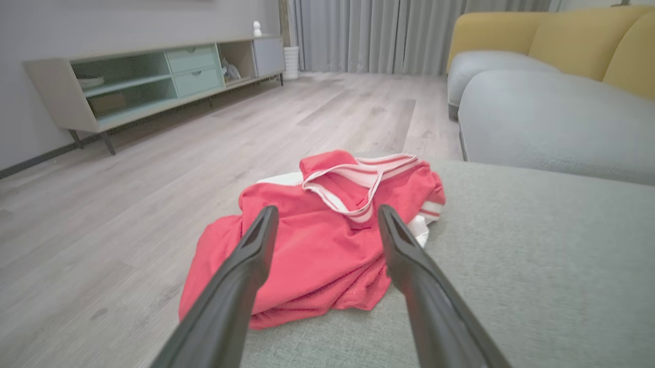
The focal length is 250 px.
| the spot at (147, 199) depth value | 102 cm |
| range delta the spot at (91, 237) minus the spot at (540, 258) | 62 cm |
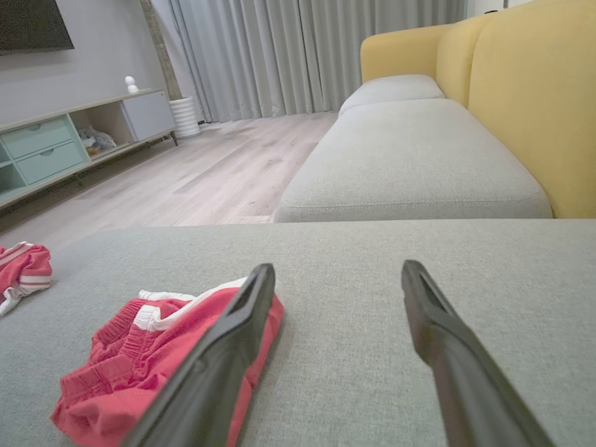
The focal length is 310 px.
| the spot at (522, 59) depth value | 77 cm |
| range delta the spot at (270, 164) minus the spot at (55, 303) | 176 cm |
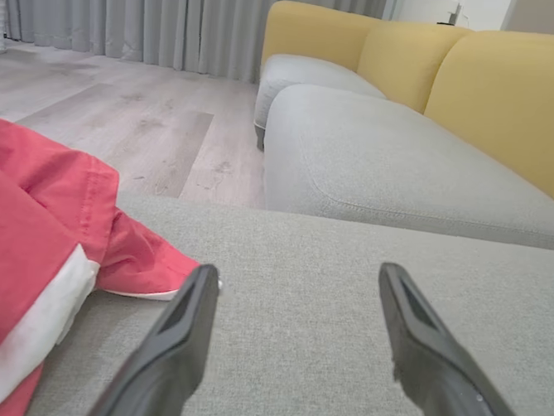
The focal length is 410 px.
| the spot at (222, 15) depth value | 353 cm |
| range delta the spot at (224, 108) minus the spot at (175, 382) | 252 cm |
